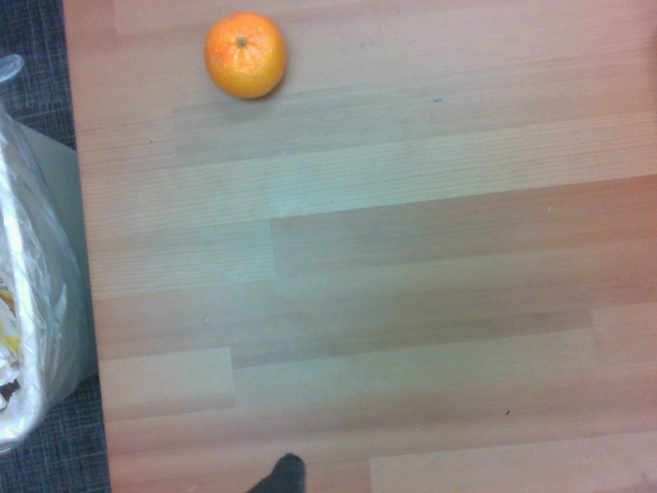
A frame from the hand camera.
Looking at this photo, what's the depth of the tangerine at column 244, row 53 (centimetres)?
40.7 centimetres

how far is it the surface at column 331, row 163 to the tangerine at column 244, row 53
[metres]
0.093 metres

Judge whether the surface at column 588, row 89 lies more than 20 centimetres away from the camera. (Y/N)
Y

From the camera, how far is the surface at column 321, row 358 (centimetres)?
43.0 centimetres

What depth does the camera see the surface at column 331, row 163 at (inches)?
17.2 inches

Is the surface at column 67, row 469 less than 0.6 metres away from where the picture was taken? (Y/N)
N

